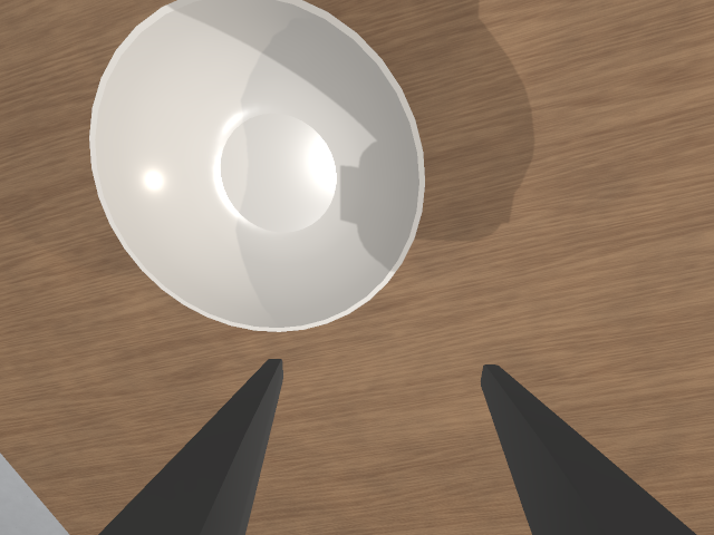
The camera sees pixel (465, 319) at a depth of twenty-eight centimetres.
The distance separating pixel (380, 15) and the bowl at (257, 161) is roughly eleven centimetres.
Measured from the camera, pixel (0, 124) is twenty-four centimetres away.
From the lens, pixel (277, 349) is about thirty centimetres away.
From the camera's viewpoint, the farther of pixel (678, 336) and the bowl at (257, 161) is pixel (678, 336).
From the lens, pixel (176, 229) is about twenty-three centimetres away.
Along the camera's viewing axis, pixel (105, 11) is twenty-one centimetres out.
